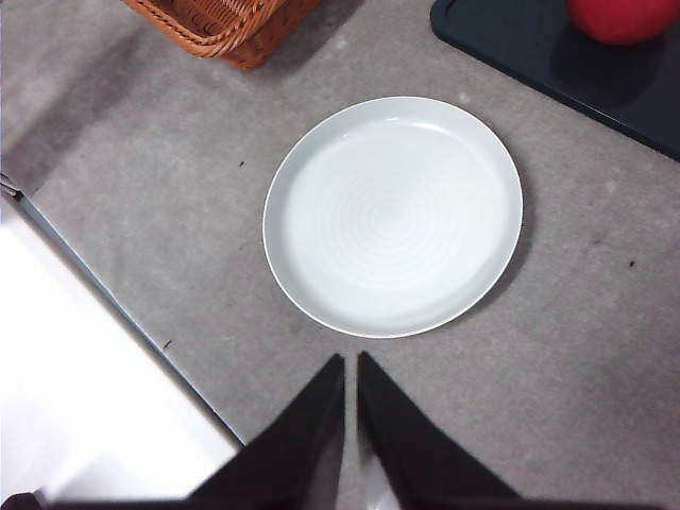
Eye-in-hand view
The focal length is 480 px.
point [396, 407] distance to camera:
9 centimeters.
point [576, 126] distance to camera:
34 centimeters.
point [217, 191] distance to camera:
41 centimeters.
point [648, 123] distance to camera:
33 centimeters.
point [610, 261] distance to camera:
31 centimeters.
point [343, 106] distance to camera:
40 centimeters.
